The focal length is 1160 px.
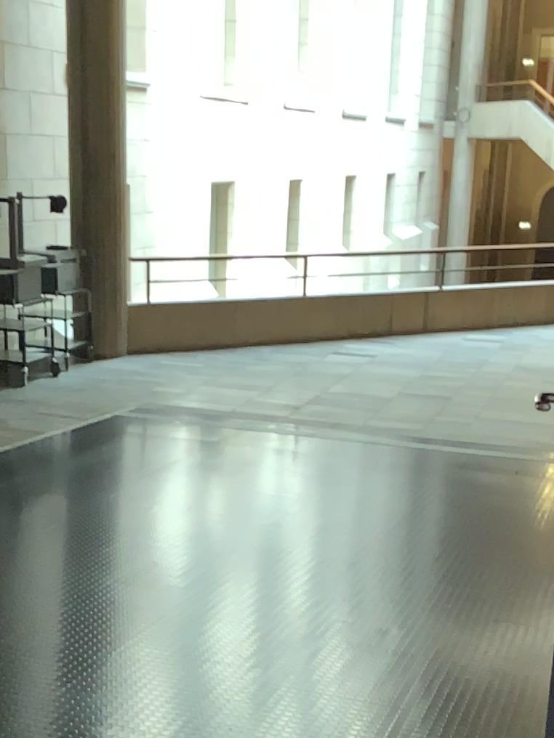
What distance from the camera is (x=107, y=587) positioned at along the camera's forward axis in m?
4.44

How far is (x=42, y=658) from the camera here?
147 inches

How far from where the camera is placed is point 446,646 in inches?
156

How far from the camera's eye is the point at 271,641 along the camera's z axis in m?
3.98
